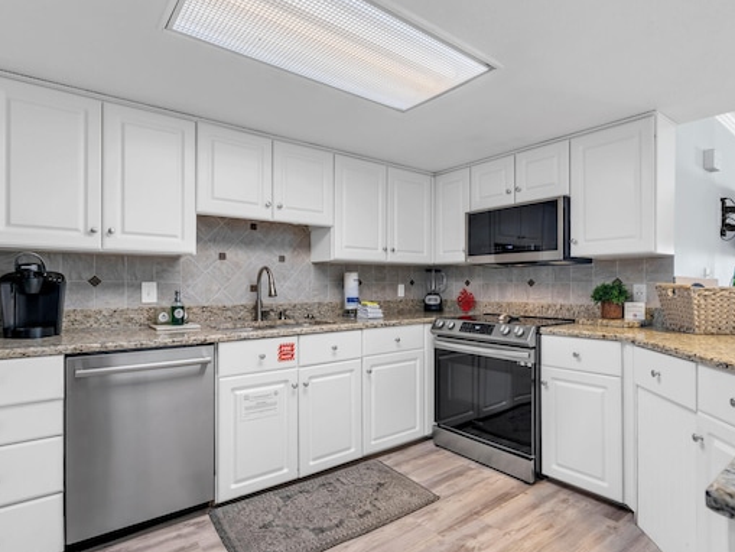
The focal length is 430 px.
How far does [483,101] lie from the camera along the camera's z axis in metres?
2.26

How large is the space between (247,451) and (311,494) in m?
0.43

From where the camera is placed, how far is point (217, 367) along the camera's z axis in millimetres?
2280

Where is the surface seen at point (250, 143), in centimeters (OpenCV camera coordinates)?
(-72, -82, 269)

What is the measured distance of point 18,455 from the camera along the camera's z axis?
5.84 ft

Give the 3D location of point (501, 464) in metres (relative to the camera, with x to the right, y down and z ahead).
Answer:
(0.84, 1.18, 2.69)

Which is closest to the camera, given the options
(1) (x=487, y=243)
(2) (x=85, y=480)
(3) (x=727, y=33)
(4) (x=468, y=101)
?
(3) (x=727, y=33)

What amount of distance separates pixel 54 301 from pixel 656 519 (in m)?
2.97

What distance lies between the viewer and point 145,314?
2615 mm

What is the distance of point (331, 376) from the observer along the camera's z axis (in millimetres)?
2697

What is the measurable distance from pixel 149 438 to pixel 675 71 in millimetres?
2939

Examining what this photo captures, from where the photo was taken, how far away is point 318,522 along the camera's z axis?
2.15 meters

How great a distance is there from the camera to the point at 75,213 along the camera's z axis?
217 centimetres

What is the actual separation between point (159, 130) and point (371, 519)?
7.61ft

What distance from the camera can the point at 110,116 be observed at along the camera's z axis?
225 centimetres

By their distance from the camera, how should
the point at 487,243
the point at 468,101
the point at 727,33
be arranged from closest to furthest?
the point at 727,33 → the point at 468,101 → the point at 487,243

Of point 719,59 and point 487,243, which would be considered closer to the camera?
point 719,59

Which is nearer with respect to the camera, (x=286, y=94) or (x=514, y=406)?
(x=286, y=94)

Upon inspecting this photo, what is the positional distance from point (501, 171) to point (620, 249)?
102cm

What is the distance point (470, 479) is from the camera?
2.61 metres

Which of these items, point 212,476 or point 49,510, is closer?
point 49,510

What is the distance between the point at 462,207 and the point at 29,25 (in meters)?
2.72

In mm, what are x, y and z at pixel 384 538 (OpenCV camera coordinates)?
(84, 1225, 2034)
